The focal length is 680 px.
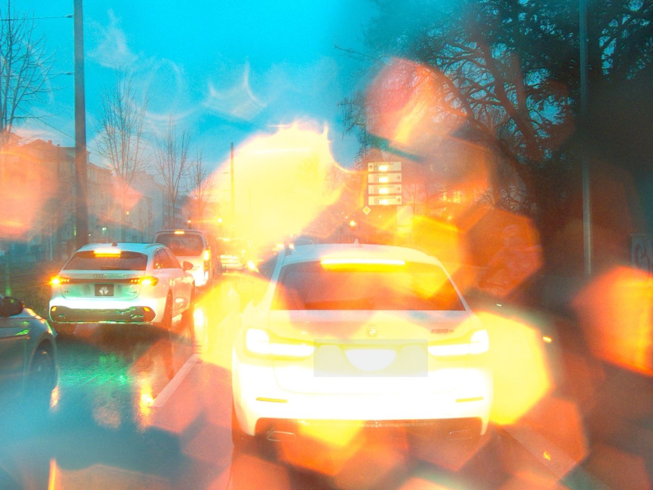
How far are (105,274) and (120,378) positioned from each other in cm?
153

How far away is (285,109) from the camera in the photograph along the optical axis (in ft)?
117

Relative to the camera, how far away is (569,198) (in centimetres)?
1580

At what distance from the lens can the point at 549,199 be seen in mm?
16004

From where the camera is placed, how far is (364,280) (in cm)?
430

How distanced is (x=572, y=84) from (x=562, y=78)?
27 centimetres

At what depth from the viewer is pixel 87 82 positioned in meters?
18.8

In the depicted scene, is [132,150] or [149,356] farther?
[132,150]

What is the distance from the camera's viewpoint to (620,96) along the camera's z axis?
46.1 ft

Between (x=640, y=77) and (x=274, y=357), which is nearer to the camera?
(x=274, y=357)

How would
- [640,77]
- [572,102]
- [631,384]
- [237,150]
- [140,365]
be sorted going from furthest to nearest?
[237,150] > [572,102] > [640,77] > [140,365] > [631,384]

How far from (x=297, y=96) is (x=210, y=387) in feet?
67.6

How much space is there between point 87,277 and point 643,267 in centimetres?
890

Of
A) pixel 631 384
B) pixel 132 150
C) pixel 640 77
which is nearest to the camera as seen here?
pixel 631 384

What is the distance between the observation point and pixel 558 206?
16.0 metres

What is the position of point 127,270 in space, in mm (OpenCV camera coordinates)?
(-3054, 365, 10363)

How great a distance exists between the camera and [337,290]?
4276mm

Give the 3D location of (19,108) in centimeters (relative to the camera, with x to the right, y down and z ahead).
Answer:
(-641, -271, 1403)

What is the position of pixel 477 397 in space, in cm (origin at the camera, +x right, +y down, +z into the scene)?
(92, 89, 421)

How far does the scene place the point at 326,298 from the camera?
427 centimetres

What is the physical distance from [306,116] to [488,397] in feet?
106

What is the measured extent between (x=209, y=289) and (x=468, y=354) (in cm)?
1476

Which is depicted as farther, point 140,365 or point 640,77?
point 640,77
